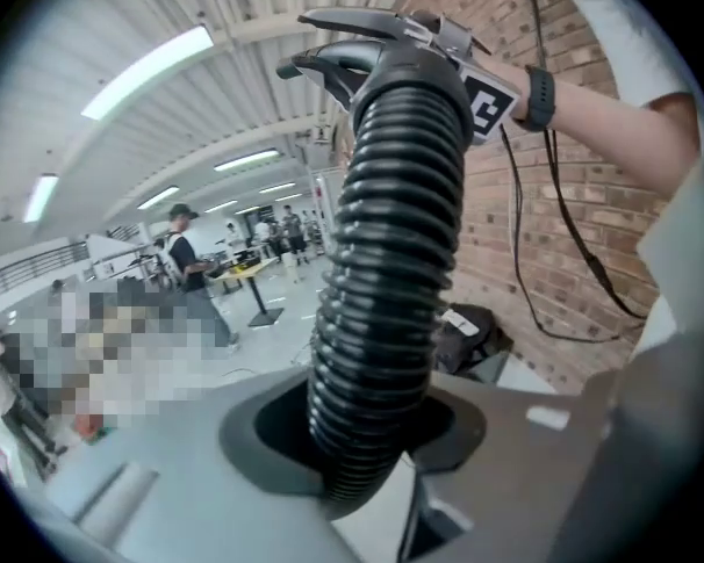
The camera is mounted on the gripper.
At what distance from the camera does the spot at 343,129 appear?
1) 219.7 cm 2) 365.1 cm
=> 1
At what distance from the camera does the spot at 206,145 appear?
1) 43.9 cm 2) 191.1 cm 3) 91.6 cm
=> 2
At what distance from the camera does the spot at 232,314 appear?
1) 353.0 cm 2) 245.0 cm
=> 2
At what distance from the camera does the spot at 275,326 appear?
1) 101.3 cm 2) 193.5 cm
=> 2
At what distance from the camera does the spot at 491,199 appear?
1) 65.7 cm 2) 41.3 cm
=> 1
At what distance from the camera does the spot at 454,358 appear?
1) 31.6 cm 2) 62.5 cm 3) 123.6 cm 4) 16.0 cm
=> 2
